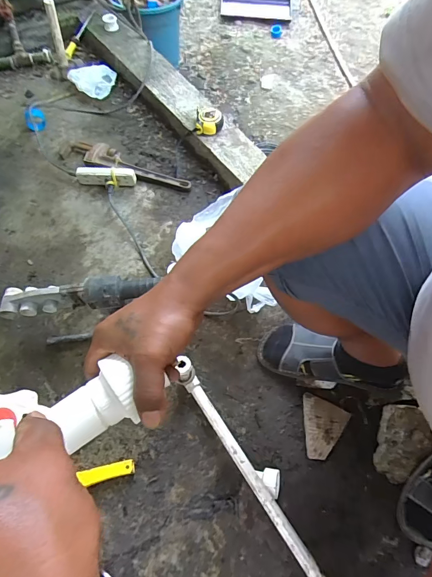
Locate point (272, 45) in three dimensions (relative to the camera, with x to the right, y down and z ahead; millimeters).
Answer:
(254, -1098, 1594)

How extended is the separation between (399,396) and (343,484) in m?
0.191

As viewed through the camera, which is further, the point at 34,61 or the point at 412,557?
the point at 34,61

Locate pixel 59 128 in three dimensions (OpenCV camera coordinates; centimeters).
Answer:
(-42.2, -43.0, 94.0)

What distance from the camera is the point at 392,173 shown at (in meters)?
0.274

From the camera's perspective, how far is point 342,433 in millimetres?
651

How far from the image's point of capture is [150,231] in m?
0.826

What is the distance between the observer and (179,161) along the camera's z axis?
914 millimetres

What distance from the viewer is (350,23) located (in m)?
1.713

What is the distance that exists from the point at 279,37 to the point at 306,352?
161.1 centimetres

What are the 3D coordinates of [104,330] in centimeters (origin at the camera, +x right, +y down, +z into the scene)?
(-9.8, 3.7, 30.6)

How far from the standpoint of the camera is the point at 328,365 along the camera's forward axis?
25.21 inches

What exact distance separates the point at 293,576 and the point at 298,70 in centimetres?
172.5

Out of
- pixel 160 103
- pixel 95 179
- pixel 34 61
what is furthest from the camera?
pixel 34 61

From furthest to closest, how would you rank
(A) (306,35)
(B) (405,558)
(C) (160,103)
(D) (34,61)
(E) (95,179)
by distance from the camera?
(A) (306,35) → (D) (34,61) → (C) (160,103) → (E) (95,179) → (B) (405,558)

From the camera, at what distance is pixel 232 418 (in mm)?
655

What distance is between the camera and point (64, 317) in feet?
2.353

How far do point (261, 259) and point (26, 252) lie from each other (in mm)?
668

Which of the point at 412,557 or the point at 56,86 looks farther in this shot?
the point at 56,86

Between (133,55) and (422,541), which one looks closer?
(422,541)

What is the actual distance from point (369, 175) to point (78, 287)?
0.503 metres

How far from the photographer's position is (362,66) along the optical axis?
5.243ft

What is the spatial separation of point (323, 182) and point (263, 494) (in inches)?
19.47
